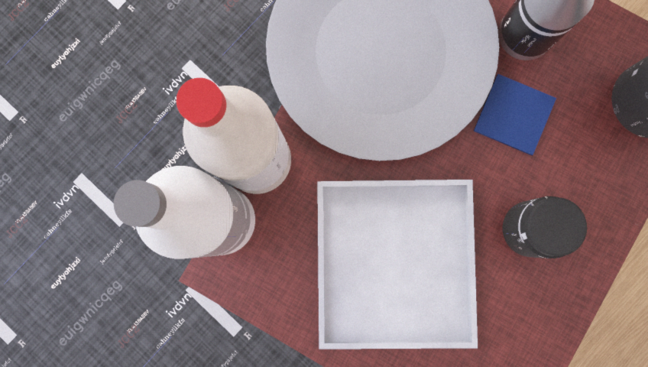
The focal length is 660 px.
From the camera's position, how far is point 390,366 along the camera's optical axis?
0.704 metres

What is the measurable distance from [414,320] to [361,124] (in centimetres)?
22.0

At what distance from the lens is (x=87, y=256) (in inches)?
28.46

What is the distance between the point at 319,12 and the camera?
28.94 inches

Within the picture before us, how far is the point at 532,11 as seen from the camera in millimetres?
621

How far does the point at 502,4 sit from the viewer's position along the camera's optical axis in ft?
2.420

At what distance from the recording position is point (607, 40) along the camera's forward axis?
73.1 centimetres

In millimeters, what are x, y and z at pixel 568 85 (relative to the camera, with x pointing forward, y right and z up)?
(727, 270, 108)

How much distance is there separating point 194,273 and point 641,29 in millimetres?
563

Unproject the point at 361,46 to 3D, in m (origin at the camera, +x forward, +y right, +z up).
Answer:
(0.733, 0.041, 0.153)

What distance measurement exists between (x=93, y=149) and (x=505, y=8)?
486mm

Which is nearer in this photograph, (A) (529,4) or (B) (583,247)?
(A) (529,4)

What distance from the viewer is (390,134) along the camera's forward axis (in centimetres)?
71.4

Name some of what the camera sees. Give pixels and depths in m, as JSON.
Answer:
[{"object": "tile", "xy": [514, 115], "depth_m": 0.721}, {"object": "jar", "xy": [545, 228], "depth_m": 0.619}, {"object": "bottle", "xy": [186, 213], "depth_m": 0.489}]

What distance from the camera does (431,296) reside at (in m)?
0.707

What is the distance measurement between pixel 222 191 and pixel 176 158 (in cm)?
20.5

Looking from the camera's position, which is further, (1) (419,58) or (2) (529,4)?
(1) (419,58)
